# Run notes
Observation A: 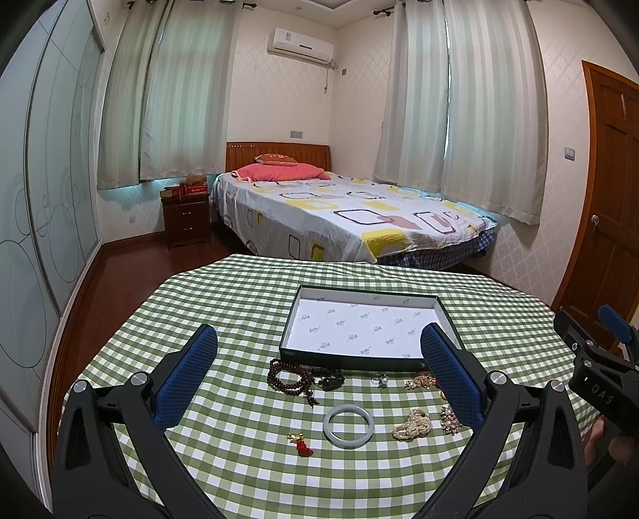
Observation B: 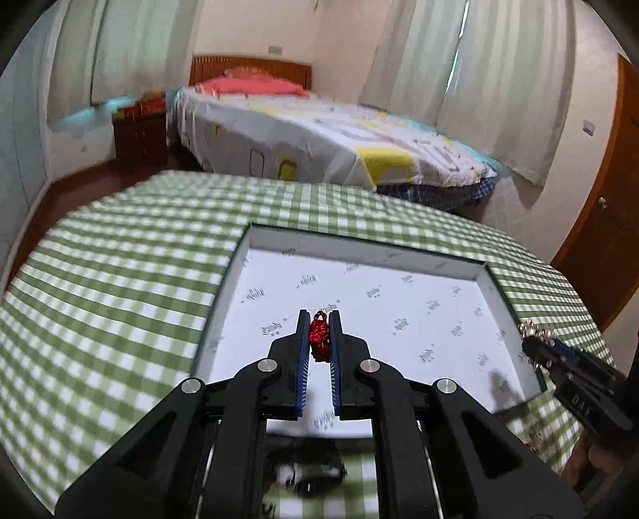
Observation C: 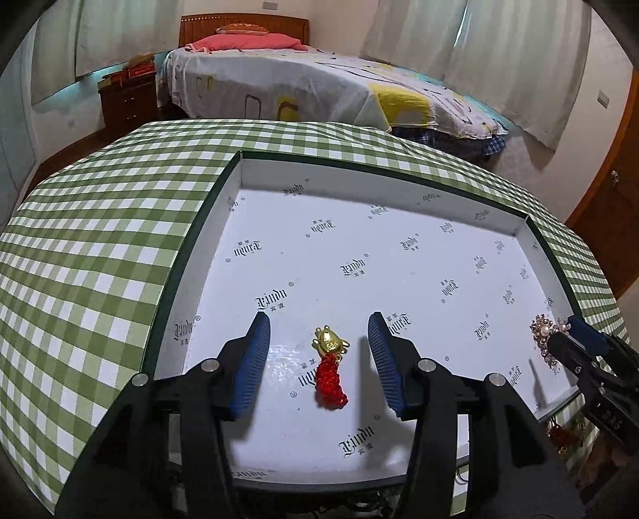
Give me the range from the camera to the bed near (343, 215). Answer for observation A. 3.3 feet
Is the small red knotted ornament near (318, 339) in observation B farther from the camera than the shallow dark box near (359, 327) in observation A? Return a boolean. false
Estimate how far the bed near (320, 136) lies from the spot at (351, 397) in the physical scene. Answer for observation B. 1.9 feet
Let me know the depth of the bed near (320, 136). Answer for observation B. 1.8 feet
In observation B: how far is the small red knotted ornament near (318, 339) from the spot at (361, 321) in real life 0.4 feet
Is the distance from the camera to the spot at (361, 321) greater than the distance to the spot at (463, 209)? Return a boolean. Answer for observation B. false
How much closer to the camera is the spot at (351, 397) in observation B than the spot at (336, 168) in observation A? 9.6 feet
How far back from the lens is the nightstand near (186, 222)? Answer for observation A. 6.5 feet
